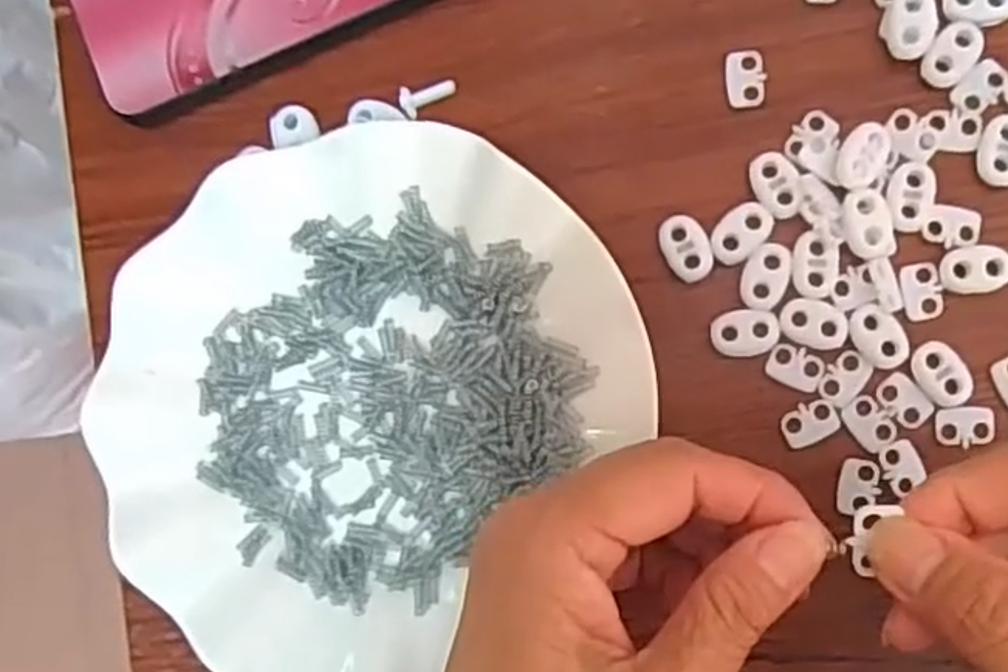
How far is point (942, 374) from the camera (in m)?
0.30
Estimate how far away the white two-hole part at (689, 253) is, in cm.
31.4
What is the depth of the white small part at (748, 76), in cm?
31.5
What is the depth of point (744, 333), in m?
0.31
